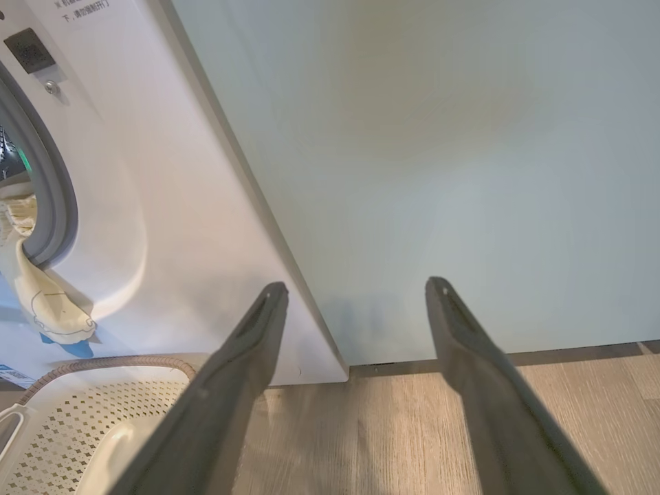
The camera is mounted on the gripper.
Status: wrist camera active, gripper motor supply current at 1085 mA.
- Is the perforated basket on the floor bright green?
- No, it is off-white.
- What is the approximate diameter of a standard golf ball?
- A standard golf ball is approximately 43 millimetres in diameter.
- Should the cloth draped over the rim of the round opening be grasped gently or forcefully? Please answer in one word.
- Gently
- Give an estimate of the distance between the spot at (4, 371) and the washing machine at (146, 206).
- 531 millimetres
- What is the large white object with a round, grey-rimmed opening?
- It is a front-loading washing machine.
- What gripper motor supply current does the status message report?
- 1085 mA
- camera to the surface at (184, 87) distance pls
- 200 millimetres
